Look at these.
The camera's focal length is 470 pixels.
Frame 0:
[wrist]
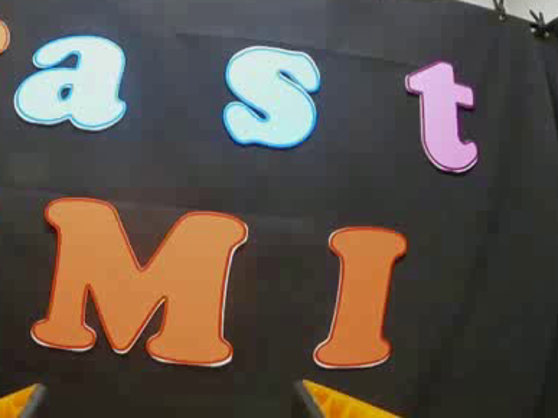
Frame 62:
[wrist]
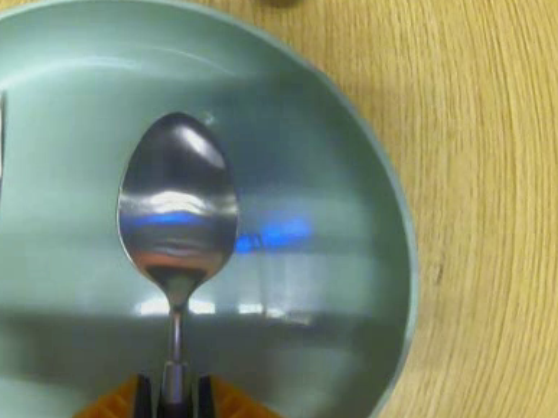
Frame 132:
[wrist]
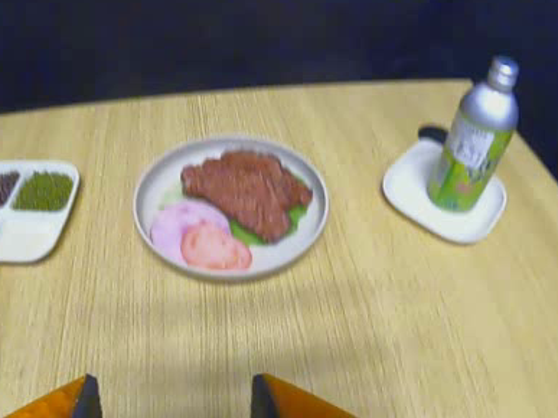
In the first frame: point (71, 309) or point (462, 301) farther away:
point (462, 301)
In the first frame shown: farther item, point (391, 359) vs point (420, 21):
point (420, 21)
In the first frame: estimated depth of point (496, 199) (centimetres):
93.6
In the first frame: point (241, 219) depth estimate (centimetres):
82.1
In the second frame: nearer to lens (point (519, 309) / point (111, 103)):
point (111, 103)
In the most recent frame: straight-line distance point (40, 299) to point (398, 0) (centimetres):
66.5
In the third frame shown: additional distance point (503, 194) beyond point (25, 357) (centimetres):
15.7
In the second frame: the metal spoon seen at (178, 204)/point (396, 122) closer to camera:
metal spoon seen at (178, 204)
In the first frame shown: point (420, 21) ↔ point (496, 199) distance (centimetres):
47.6
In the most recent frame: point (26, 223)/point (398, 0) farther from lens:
point (398, 0)
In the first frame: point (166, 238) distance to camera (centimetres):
79.0
